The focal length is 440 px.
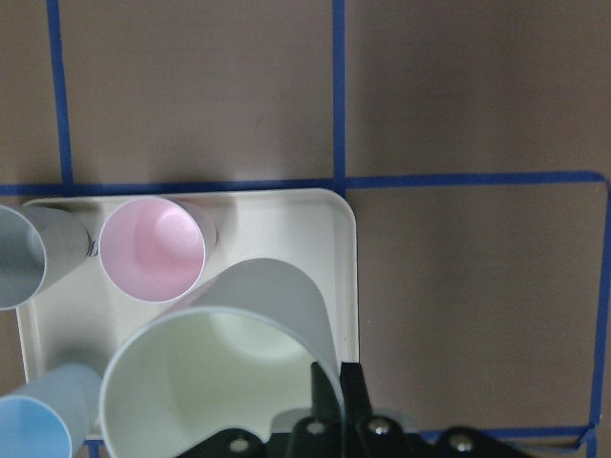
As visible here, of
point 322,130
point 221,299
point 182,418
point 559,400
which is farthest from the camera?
point 559,400

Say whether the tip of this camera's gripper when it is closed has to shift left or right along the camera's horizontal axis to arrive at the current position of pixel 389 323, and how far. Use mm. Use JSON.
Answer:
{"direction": "right", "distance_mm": 62}

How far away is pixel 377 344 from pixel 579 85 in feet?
0.932

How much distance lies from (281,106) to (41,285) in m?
0.231

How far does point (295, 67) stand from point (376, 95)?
0.239 feet

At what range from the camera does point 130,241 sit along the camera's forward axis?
345 mm

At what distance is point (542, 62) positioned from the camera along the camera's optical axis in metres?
0.371

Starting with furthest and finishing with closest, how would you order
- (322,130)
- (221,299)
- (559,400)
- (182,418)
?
(559,400), (322,130), (182,418), (221,299)

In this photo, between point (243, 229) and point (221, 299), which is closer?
point (221, 299)

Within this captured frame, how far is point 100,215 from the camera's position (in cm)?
38.9

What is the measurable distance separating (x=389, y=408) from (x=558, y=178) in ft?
0.847

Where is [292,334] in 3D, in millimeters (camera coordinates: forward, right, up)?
(139, -5, -33)

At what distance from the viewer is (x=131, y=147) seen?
38.4 centimetres

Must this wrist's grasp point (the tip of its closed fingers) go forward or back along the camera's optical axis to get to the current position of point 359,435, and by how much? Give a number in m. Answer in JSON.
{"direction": "back", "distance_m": 0.049}

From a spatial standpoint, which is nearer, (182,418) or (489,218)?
(182,418)

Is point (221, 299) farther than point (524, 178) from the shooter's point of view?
No

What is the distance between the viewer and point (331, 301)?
40.0 centimetres

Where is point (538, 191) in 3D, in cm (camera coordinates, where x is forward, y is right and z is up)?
(38.7, 20.2, 3.5)

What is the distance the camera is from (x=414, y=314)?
1.326ft

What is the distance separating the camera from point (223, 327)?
213 mm

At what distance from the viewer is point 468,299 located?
1.317ft

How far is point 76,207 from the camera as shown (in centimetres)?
38.8

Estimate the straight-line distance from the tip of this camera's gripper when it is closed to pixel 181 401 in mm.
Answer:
72

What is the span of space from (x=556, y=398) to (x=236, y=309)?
0.398m

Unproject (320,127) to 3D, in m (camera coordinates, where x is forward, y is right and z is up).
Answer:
(0.381, 0.011, 0.089)

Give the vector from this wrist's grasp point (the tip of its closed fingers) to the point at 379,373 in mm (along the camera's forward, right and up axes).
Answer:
(252, 54, -76)

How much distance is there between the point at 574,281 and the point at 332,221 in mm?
225
